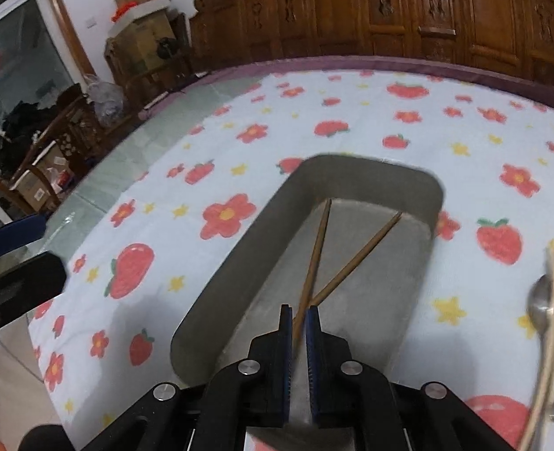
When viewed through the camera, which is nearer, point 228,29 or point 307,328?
point 307,328

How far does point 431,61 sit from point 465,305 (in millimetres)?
1108

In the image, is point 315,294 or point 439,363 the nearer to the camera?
point 439,363

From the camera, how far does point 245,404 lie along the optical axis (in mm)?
65

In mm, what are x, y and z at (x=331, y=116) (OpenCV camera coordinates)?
(83, -173, 396)

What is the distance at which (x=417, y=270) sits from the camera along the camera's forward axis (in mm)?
188

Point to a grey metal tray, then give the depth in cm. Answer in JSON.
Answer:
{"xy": [229, 268], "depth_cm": 18.3}

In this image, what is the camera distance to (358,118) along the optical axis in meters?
0.371

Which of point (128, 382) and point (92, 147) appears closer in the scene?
point (128, 382)

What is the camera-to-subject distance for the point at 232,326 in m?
0.197

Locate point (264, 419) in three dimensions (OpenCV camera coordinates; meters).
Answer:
(-0.005, 0.054, 0.062)

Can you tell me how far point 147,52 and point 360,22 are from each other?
134.3cm

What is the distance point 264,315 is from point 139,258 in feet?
0.621

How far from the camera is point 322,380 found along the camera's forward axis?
74 millimetres

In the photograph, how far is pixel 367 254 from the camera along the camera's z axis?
0.211m

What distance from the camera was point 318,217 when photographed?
9.97 inches

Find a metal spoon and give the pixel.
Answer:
(541,299)

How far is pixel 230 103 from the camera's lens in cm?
57.8

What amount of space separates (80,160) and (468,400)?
1.343 metres
